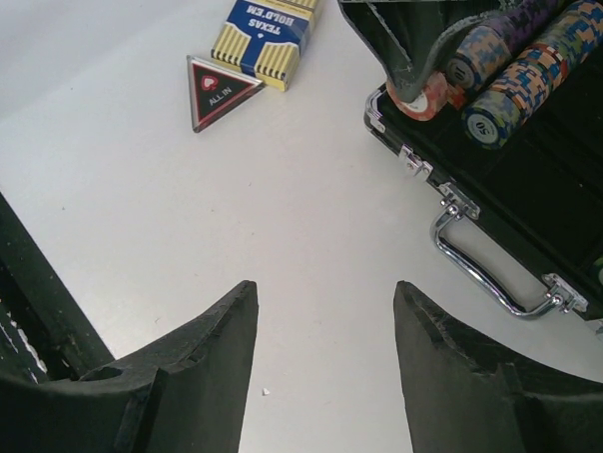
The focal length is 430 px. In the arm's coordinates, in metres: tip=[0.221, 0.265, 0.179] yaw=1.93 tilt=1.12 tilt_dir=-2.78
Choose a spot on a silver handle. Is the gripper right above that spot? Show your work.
Silver handle: pixel (458, 209)
Spot straight below the gripper: (327, 316)
Gap right in the picture ≈ 0.093 m
Gap up in the picture ≈ 0.073 m
Picture right, in the arm's axes = (cos(yaw), sin(yaw)) = (cos(1.93), sin(1.93)) = (-0.352, 0.936)
Picture up, in the arm's axes = (-sin(yaw), cos(yaw)) = (-0.936, -0.352)
Move = gap right · picture right + gap up · picture up = 0.093 · (-0.352, 0.936) + 0.073 · (-0.936, -0.352) = (-0.101, 0.061) m
Target = tip + move = (0.221, 0.265) + (-0.101, 0.061) = (0.120, 0.326) m
Distance to move = √((-0.101)² + 0.061²) = 0.118 m
Lined up (within 0.02 m)? 0.118 ≥ 0.02, so no
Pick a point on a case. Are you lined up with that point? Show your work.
Case: pixel (552, 192)
Spot straight below the gripper: (327, 316)
Gap right in the picture ≈ 0.177 m
Gap up in the picture ≈ 0.095 m
Picture right, in the arm's axes = (cos(yaw), sin(yaw)) = (cos(1.93), sin(1.93)) = (-0.352, 0.936)
Picture up, in the arm's axes = (-sin(yaw), cos(yaw)) = (-0.936, -0.352)
Move = gap right · picture right + gap up · picture up = 0.177 · (-0.352, 0.936) + 0.095 · (-0.936, -0.352) = (-0.151, 0.132) m
Target = tip + move = (0.221, 0.265) + (-0.151, 0.132) = (0.070, 0.397) m
Distance to move = √((-0.151)² + 0.132²) = 0.201 m
Lined up (within 0.02 m)? 0.201 ≥ 0.02, so no
